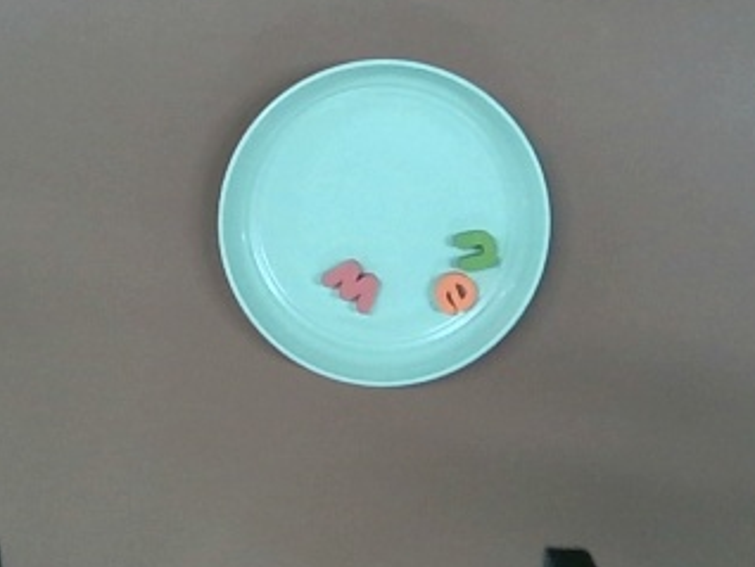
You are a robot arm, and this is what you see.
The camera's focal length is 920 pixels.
The breadth of the blue plate @ (373, 160) is about 19.7 centimeters.
The camera sees the blue plate @ (373, 160) at a depth of 56.1 centimeters.
